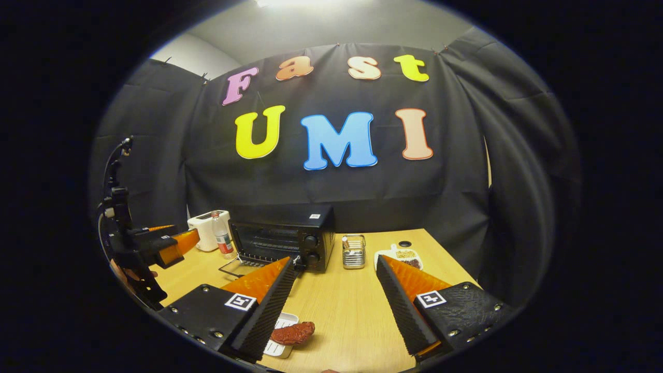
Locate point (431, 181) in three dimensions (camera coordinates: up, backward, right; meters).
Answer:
(0.047, -0.692, 0.469)

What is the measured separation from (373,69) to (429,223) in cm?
97.0

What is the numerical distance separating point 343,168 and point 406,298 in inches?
27.71

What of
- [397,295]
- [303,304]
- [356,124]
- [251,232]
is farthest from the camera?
[356,124]

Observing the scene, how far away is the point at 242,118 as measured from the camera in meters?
0.778

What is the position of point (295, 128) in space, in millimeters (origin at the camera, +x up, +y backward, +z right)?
(342, -759, -186)

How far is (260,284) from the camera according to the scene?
9.0cm

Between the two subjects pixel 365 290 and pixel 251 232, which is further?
pixel 251 232

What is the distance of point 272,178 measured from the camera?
80.8 centimetres

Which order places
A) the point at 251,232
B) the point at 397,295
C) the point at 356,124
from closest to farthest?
the point at 397,295
the point at 251,232
the point at 356,124

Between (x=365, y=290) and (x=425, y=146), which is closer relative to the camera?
(x=365, y=290)

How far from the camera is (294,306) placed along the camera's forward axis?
30.7 centimetres

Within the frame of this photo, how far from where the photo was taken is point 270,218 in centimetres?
51.8

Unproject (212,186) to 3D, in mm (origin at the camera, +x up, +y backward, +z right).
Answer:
(20, -807, -726)

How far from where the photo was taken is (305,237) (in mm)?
444

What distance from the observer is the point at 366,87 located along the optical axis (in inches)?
26.75

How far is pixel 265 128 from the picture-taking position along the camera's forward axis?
78.0 centimetres

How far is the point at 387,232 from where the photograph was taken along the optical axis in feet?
2.396

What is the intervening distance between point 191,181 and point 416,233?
1.335 m

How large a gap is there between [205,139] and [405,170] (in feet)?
3.849

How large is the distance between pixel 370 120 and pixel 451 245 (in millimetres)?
837

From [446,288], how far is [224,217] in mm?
816
